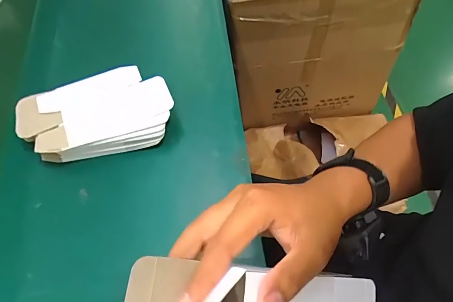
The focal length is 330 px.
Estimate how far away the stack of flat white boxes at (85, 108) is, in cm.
45.9
